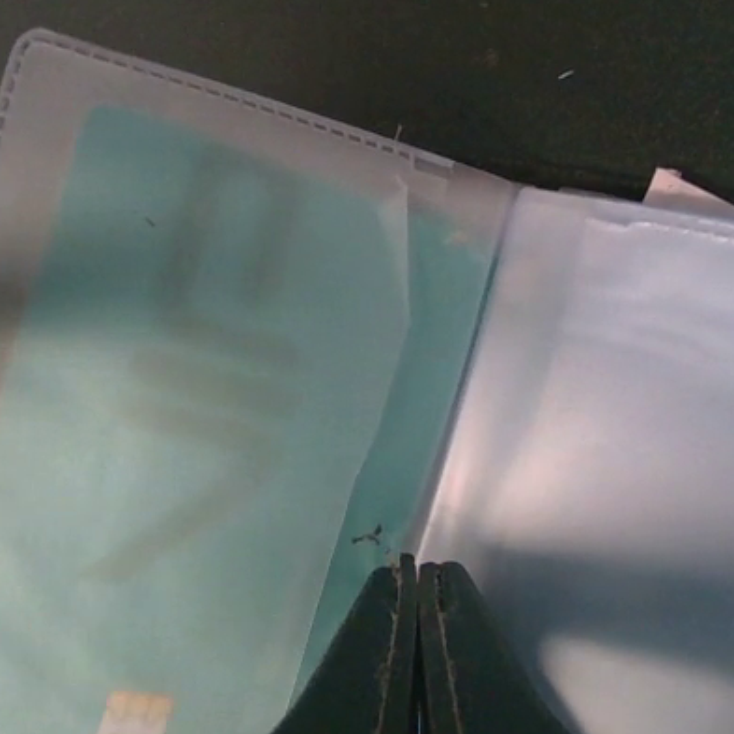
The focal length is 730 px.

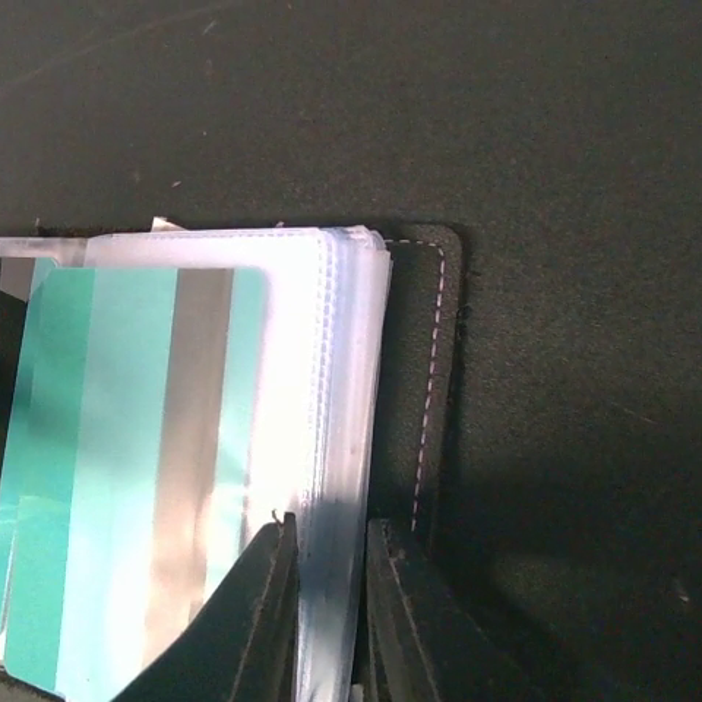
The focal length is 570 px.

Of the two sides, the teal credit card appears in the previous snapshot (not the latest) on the left.
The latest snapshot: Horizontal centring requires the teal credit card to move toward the right.
